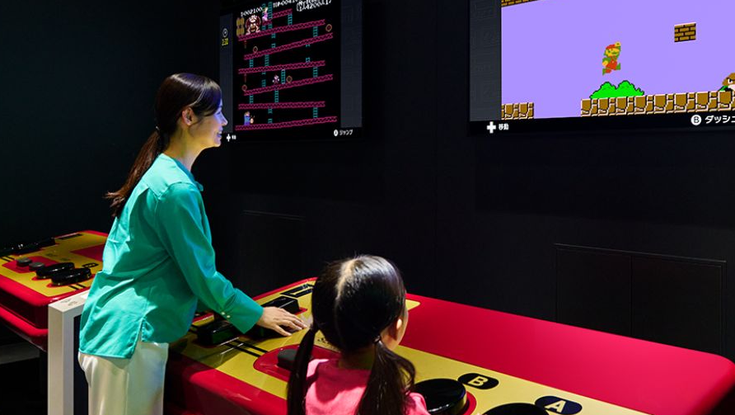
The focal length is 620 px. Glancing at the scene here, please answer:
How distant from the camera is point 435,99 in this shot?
330 centimetres

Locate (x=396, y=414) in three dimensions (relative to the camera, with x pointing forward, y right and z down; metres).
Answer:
(0.91, 0.04, 0.30)

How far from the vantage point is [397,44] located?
137 inches

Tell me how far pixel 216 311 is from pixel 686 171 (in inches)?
71.4

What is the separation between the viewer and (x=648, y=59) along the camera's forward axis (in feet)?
7.72

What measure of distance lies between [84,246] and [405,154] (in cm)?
180

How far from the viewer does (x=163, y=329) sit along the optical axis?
5.28ft

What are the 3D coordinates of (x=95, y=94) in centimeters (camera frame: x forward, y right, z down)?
(481, -204, -85)

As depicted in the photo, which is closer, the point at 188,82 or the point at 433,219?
the point at 188,82

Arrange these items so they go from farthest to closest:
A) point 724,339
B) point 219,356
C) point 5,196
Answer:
point 5,196, point 724,339, point 219,356

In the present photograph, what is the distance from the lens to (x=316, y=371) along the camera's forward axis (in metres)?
1.06

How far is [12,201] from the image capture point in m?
4.51

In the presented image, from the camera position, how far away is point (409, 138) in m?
3.46

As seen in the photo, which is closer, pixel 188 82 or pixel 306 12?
pixel 188 82

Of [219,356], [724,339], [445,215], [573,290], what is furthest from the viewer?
[445,215]

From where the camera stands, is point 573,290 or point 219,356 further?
point 573,290

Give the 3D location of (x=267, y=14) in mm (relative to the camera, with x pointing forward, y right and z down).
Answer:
(4166, -658, -1276)

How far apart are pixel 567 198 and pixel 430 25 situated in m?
1.22

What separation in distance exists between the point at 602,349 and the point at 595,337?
0.08m

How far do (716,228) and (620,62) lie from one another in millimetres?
742

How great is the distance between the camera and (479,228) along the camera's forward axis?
3.11 m

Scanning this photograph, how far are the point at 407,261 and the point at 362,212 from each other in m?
0.45

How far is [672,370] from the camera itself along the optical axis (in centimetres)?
125
